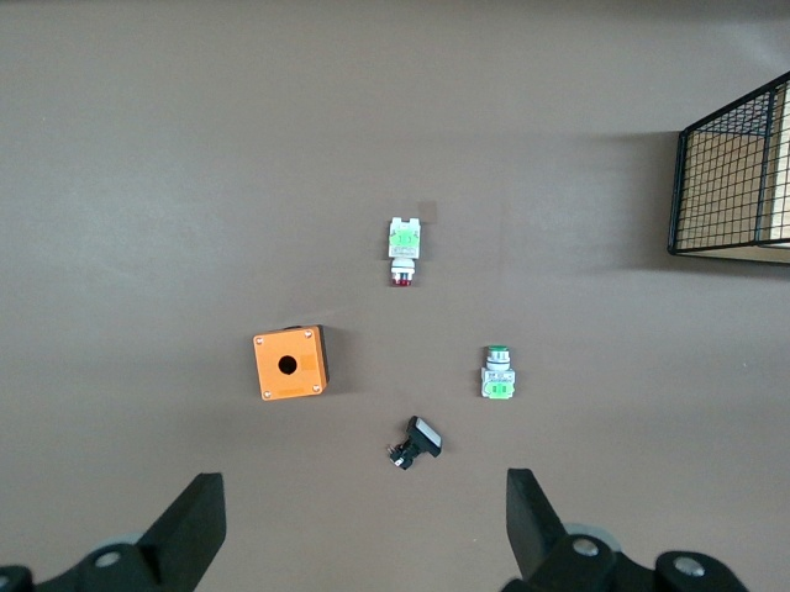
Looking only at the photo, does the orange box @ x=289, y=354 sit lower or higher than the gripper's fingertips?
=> Higher
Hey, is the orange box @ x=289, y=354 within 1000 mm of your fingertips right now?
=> Yes
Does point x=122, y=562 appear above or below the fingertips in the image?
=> Below
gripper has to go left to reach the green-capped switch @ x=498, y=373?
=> No
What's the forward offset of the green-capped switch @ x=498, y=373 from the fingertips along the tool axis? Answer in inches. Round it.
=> Approximately 17 in
